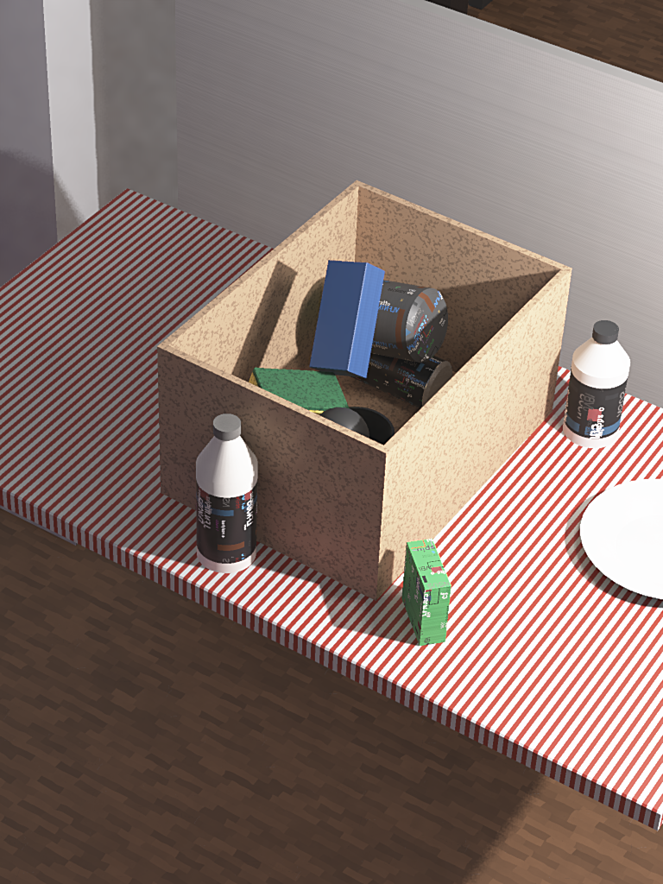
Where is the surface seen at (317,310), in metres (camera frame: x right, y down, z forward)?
(-0.018, -0.162, 2.642)

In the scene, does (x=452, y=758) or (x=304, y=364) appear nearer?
(x=304, y=364)

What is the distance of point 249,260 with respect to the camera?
284.8 centimetres

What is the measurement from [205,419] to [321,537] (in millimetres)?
184

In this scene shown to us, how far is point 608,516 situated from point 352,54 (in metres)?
0.726

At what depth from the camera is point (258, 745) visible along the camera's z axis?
11.066 ft

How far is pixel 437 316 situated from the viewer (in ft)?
8.338

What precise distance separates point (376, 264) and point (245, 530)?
1.485 ft

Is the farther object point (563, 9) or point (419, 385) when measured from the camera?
point (563, 9)

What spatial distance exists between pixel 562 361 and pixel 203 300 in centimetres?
49.4

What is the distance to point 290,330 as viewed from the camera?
8.533ft

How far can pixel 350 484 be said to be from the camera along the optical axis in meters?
2.298

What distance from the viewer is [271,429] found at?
2.323 metres

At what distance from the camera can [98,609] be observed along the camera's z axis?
358.3 cm

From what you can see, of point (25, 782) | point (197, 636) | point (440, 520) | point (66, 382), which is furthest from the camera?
point (197, 636)

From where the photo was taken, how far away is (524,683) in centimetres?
229.8

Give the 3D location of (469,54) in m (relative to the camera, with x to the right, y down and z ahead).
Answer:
(0.172, -0.485, 2.681)
